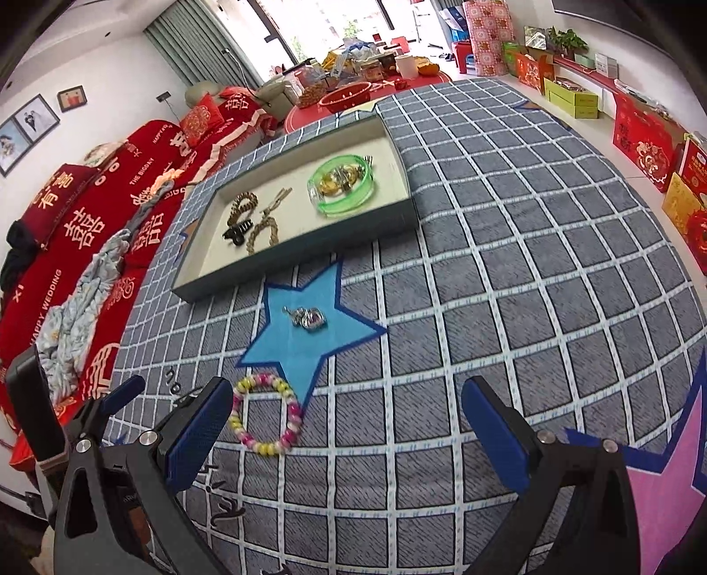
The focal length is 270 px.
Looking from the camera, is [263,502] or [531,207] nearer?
[263,502]

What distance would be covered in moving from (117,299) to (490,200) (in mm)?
1155

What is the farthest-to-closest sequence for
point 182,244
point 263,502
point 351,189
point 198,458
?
point 182,244 → point 351,189 → point 263,502 → point 198,458

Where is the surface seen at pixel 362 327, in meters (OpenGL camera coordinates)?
(0.012, -0.018, -0.196)

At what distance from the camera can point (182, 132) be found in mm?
1701

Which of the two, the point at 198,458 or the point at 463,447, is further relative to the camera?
the point at 463,447

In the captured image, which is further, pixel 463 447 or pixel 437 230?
pixel 437 230

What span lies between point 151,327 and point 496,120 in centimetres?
57.4

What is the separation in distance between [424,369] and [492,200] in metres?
0.161

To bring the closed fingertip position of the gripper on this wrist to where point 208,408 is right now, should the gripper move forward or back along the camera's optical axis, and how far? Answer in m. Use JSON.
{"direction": "back", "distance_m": 0.045}

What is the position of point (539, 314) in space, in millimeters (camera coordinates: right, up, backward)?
(126, -8, -145)

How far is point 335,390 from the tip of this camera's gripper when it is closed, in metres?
0.056

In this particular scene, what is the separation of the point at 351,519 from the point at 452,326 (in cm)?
14.1

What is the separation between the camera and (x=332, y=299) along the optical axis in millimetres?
220

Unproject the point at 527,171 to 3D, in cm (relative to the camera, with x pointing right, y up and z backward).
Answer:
(18.0, 12.9, -20.2)

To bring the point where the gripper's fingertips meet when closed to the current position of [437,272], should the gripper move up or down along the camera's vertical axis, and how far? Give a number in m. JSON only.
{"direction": "up", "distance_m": 0.059}

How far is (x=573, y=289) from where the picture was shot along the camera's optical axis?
0.459 ft

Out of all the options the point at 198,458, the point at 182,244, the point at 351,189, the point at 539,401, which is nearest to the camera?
the point at 198,458

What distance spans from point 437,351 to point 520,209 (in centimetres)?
14.3

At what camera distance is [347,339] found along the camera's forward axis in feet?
0.643

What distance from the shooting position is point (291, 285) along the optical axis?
0.808 feet

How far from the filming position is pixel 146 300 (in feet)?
1.303

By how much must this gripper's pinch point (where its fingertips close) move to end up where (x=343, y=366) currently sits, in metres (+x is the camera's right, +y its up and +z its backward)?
(-0.003, -0.008, -0.057)

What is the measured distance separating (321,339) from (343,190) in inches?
6.64

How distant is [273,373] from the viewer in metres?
0.207

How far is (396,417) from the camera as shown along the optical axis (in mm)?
154

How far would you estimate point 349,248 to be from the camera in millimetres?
238
